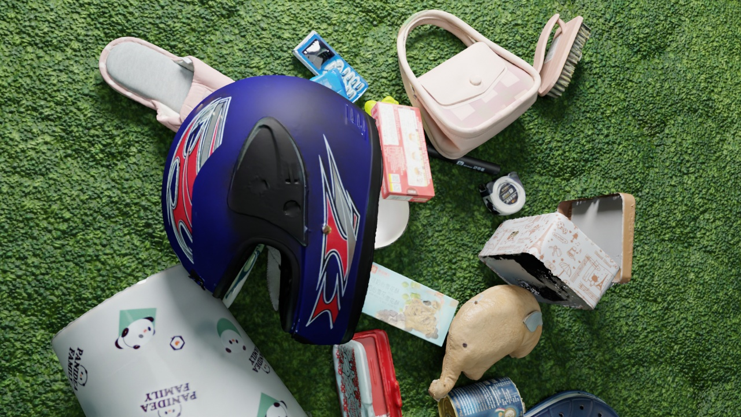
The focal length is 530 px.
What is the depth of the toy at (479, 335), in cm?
80.0
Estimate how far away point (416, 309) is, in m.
0.782
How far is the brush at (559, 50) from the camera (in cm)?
91.0
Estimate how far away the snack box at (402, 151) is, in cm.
79.1
